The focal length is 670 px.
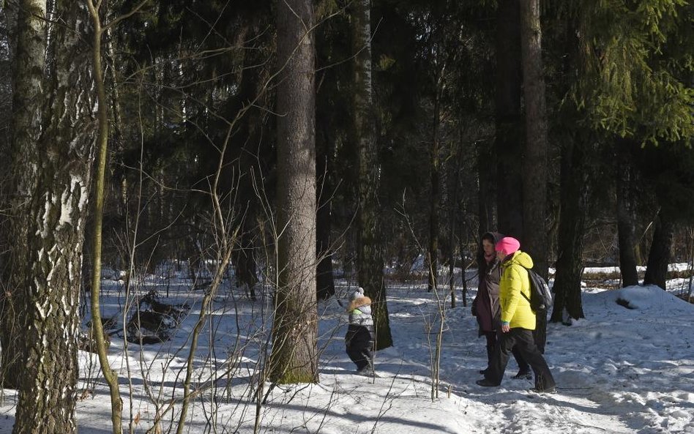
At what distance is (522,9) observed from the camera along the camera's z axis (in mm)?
9258

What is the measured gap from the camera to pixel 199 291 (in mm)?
18750

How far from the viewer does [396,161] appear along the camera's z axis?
14922 millimetres

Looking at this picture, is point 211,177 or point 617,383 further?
point 211,177

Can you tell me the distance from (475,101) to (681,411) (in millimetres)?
8773

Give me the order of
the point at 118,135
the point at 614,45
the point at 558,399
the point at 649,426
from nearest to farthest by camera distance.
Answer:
the point at 649,426
the point at 558,399
the point at 614,45
the point at 118,135

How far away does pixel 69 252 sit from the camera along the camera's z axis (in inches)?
158

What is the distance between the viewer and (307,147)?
6965 millimetres

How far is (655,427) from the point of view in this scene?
559 cm

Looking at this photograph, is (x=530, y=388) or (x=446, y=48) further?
(x=446, y=48)

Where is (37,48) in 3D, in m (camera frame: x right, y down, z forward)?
(-2.69, -1.46, 5.84)

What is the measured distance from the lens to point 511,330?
7.05m

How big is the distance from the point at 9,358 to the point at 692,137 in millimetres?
10253

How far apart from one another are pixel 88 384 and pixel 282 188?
259 centimetres

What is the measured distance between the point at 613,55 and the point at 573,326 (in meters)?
4.55

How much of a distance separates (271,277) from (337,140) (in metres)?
9.11

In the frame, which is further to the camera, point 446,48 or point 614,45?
point 446,48

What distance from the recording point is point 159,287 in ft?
59.5

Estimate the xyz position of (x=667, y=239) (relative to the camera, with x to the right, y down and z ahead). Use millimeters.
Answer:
(6938, 492, 14562)

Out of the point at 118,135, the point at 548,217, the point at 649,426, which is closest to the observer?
the point at 649,426

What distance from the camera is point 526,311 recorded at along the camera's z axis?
707 centimetres

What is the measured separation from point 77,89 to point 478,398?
16.0 ft

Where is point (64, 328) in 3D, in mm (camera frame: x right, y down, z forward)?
(-1702, 671, 4055)
